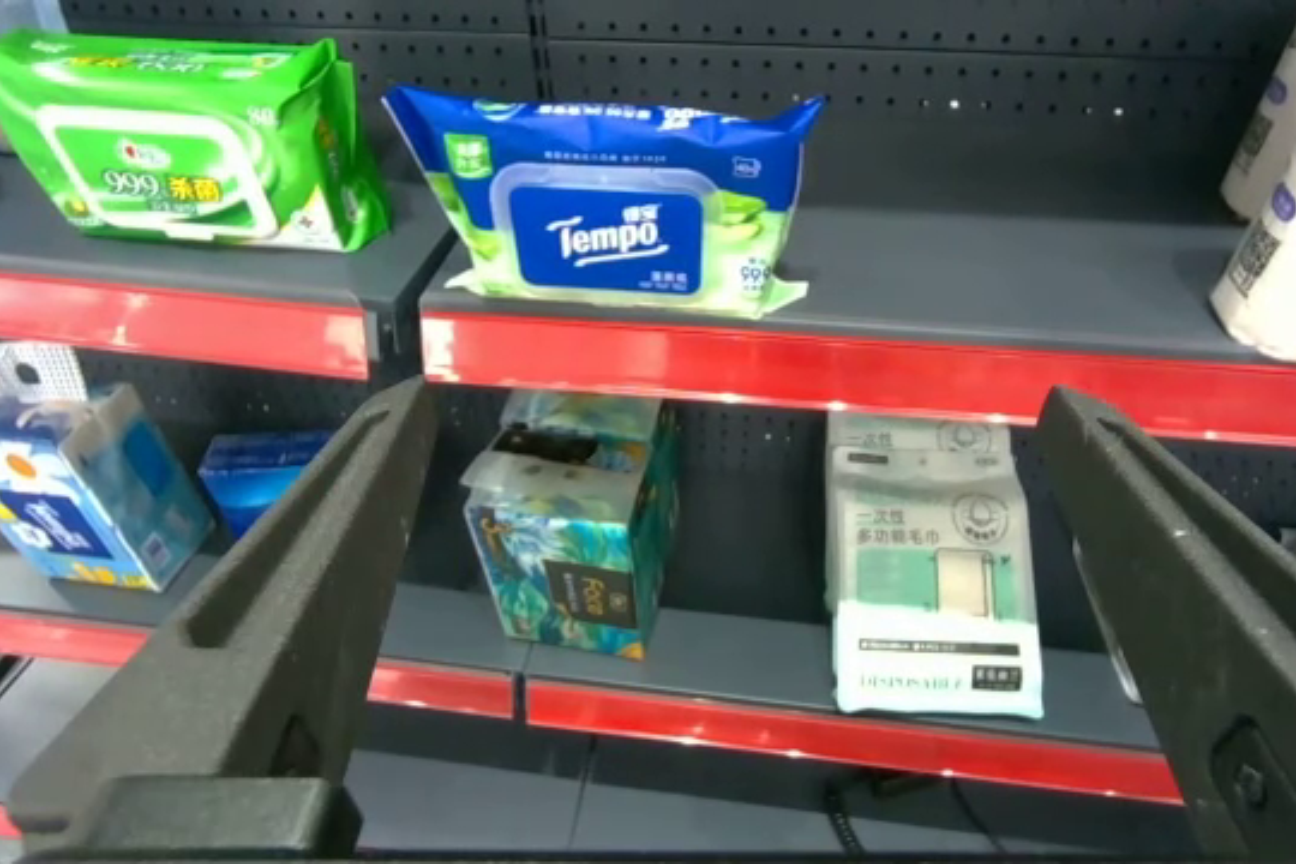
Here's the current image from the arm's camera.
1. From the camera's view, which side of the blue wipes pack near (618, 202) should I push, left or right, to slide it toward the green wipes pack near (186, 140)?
right
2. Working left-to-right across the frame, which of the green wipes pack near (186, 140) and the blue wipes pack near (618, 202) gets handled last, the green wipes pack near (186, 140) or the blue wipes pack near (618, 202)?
the blue wipes pack
